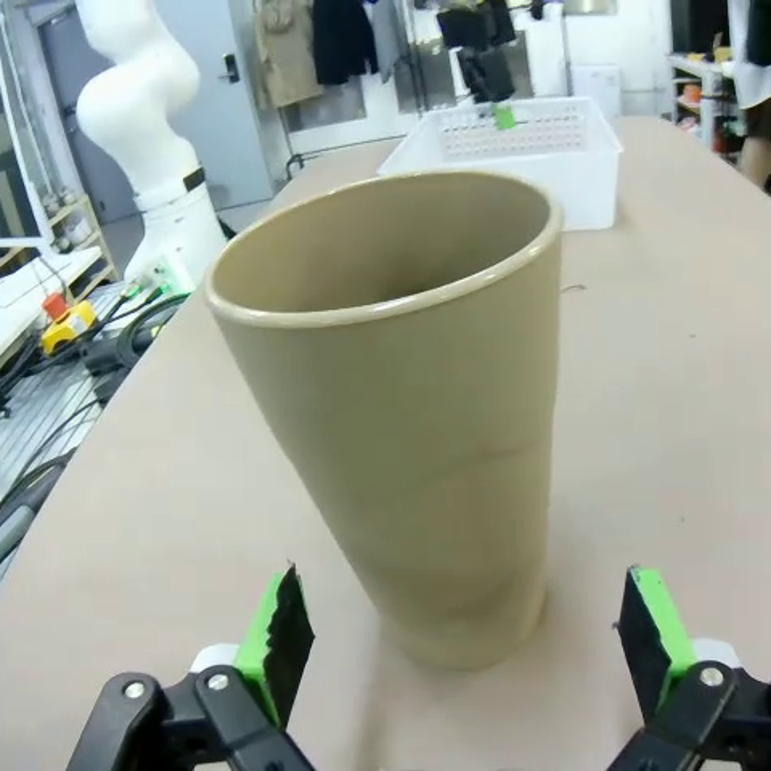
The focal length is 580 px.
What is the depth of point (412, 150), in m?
0.557
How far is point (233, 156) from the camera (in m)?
3.391
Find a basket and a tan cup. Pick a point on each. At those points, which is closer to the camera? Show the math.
Basket: pixel (561, 127), depth ≈ 65.7 cm
Tan cup: pixel (386, 312), depth ≈ 10.1 cm
Compare the depths: 10.1 < 65.7
Answer: tan cup
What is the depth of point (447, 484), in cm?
13.3
